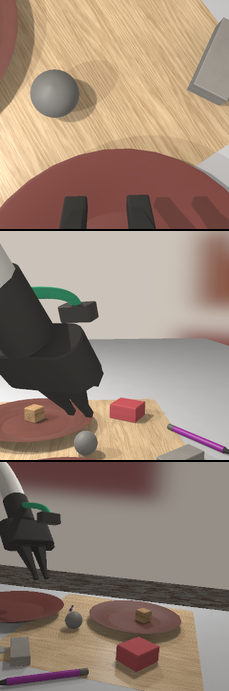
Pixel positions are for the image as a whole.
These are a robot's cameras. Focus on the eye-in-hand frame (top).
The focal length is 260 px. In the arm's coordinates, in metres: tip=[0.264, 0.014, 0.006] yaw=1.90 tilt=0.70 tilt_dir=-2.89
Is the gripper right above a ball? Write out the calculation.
Ball: pixel (55, 93)
Going straight down, the gripper lands at: (99, 190)
Error right in the picture ~ -0.034 m
Error up in the picture ~ 0.072 m
Picture right, in the arm's axes = (cos(yaw), sin(yaw)) = (cos(1.90), sin(1.90)) = (-0.323, 0.946)
Picture up, in the arm's axes = (-sin(yaw), cos(yaw)) = (-0.946, -0.323)
Move = error right * picture right + error up * picture up = -0.034 * (-0.323, 0.946) + 0.072 * (-0.946, -0.323) = (-0.057, -0.055) m
Goal = tip + move = (0.264, 0.014) + (-0.057, -0.055) = (0.207, -0.041) m
Length of the move = sqrt((-0.057)**2 + (-0.055)**2) = 0.079 m
Lined up (within 0.02 m)? 0.079 >= 0.02, so no
